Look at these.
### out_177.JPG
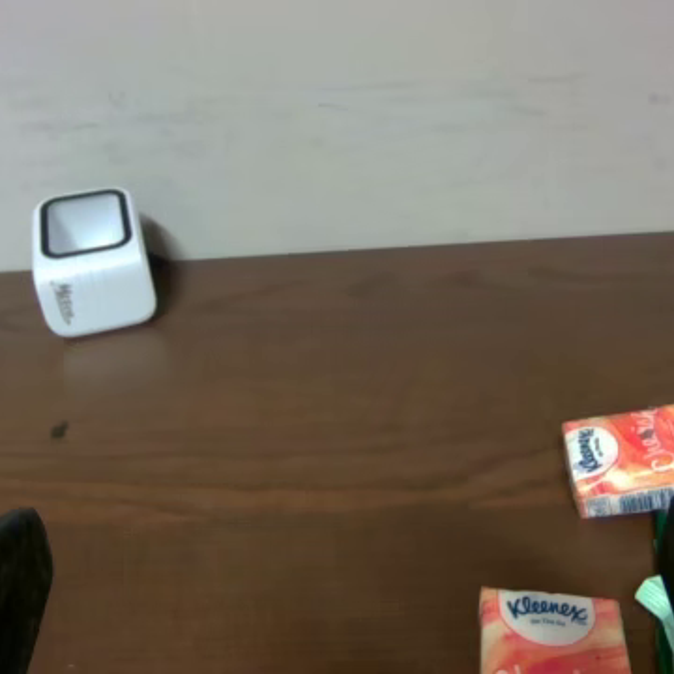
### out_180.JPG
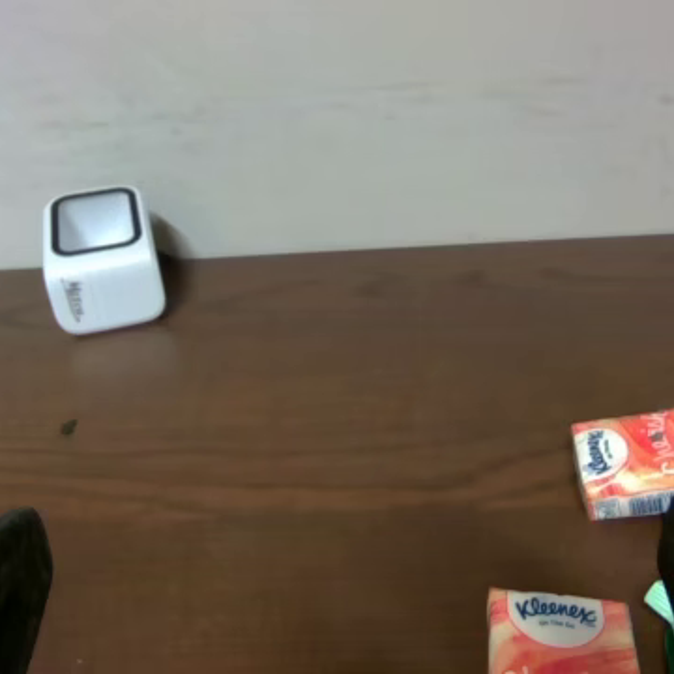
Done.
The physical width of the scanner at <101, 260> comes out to 3.5 inches.
